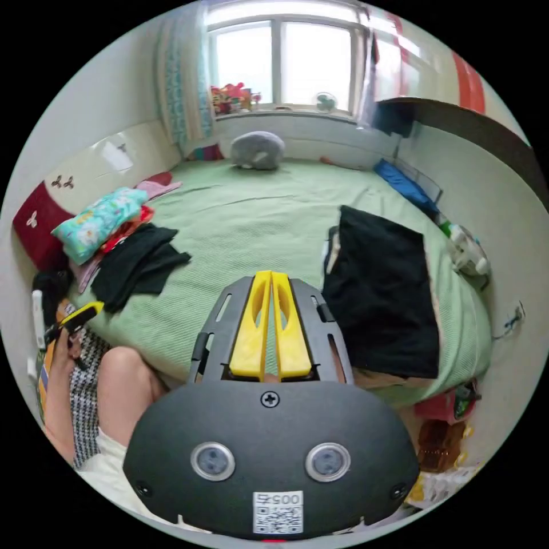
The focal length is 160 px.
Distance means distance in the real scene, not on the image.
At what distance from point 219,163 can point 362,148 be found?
1407 mm

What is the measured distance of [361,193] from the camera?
2.697 feet

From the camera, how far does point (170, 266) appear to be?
473mm

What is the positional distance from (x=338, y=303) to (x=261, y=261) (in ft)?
1.03

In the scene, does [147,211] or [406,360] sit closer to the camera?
[406,360]

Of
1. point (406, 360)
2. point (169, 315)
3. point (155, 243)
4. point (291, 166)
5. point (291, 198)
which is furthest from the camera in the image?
point (291, 166)

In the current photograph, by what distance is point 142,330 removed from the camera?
0.35 metres

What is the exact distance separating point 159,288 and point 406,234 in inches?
27.65

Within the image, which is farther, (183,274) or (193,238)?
(193,238)

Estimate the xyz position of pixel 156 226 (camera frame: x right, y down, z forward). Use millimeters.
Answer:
(-602, -256, 651)

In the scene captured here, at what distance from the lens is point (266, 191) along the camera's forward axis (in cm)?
81.5

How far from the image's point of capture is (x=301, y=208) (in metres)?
0.67

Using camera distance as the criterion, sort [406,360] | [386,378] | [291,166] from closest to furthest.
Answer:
[406,360] → [386,378] → [291,166]

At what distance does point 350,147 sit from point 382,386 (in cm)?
179.4

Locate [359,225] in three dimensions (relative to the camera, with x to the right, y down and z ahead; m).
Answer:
(0.168, -0.104, 0.286)

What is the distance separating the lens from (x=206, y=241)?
21.63 inches

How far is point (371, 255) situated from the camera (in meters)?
0.26

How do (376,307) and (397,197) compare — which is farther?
(397,197)

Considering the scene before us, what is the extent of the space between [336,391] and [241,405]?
0.03 m

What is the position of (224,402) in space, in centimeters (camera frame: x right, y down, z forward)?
(-1.8, 4.2, 4.3)

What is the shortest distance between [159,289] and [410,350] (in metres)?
0.64

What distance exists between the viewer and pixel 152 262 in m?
0.48

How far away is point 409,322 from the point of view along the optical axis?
0.677 ft
